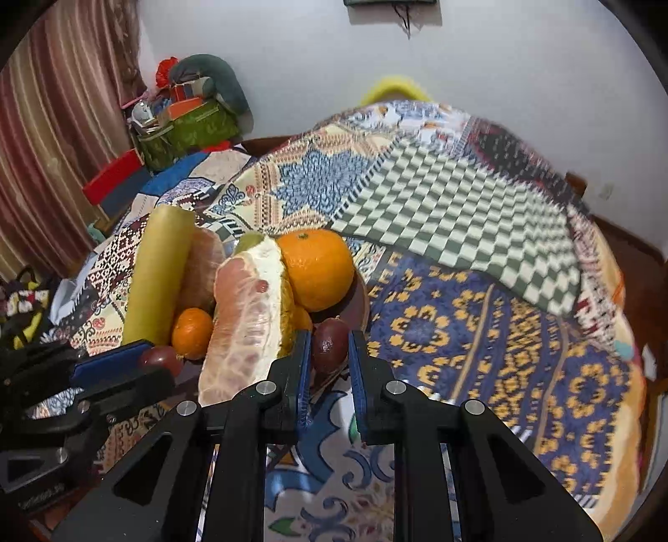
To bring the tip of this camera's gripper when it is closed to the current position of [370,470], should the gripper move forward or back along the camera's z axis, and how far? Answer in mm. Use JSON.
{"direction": "back", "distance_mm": 20}

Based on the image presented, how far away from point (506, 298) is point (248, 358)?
0.621 ft

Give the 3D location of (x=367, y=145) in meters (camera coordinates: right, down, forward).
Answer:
(0.057, -0.183, 0.325)

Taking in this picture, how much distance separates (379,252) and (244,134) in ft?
5.46

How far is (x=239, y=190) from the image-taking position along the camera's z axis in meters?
0.32

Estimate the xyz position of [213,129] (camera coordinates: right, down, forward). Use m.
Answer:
(-0.666, -0.869, 1.240)

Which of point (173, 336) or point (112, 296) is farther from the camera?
point (112, 296)

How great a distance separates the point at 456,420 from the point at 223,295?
0.457 feet

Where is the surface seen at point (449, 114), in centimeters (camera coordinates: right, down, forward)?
(21.9, -28.8, 35.4)

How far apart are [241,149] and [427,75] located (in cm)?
88.5

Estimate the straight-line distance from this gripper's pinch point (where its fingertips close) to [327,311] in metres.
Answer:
0.06

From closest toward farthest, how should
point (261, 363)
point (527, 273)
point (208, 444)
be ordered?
1. point (208, 444)
2. point (261, 363)
3. point (527, 273)

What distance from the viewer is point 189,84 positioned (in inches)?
41.30

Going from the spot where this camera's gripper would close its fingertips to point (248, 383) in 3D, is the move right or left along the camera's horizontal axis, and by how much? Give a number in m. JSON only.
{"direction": "left", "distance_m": 0.037}

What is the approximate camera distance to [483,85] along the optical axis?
0.74 m

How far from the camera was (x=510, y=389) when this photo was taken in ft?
0.38

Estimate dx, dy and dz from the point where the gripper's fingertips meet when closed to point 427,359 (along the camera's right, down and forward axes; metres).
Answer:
(0.061, 0.014, 0.015)

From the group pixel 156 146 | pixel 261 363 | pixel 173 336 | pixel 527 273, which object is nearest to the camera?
pixel 261 363

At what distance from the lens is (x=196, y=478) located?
1.91 inches

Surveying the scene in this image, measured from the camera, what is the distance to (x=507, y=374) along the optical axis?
0.12 metres

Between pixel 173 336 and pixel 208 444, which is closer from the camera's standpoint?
pixel 208 444

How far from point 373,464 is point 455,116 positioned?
0.50 meters

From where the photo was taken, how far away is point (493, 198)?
0.25 metres

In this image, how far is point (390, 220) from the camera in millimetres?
253

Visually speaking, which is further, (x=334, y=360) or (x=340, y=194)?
(x=340, y=194)

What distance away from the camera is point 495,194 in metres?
0.25

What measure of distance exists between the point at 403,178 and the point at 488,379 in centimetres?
24.7
